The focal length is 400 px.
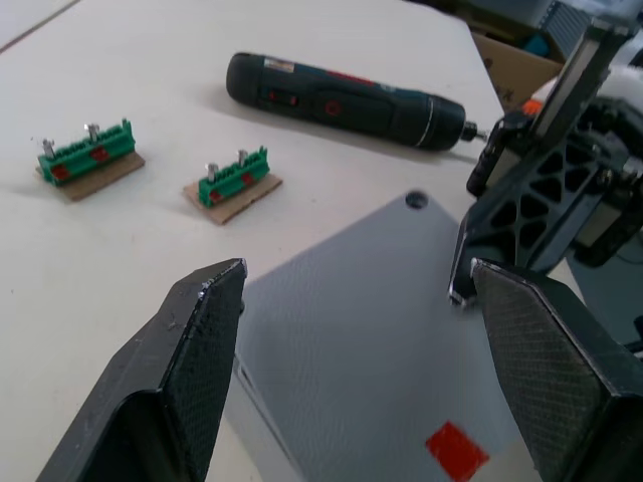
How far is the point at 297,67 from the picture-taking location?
261 millimetres

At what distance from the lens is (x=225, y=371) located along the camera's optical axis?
0.079 metres

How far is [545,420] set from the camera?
66 mm

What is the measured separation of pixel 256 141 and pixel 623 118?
7.58 inches

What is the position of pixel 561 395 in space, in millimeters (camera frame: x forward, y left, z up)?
(62, -38, -25)

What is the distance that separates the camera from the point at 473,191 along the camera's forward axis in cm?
16.6

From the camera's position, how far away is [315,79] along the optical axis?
0.261 m

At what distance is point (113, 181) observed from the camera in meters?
0.203

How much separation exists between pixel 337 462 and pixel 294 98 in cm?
22.3

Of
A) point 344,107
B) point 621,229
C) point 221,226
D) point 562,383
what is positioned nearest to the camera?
point 562,383

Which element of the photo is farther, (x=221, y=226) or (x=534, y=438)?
(x=221, y=226)

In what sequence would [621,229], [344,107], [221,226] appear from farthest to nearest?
[344,107]
[221,226]
[621,229]

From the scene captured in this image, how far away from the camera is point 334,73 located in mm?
267

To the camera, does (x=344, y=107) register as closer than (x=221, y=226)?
No

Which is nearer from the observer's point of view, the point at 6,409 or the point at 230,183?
the point at 6,409

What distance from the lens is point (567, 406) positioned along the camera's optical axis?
0.200ft

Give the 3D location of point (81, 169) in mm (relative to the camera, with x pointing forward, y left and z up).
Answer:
(190, 117, 34)

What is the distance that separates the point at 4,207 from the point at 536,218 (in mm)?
218

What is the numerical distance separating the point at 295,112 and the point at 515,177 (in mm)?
182

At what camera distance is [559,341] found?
0.206 feet

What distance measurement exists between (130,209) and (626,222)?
0.205 metres

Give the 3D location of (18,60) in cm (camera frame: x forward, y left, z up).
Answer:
(24.5, 19.1, 11.1)

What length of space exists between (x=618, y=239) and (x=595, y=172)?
0.024 meters
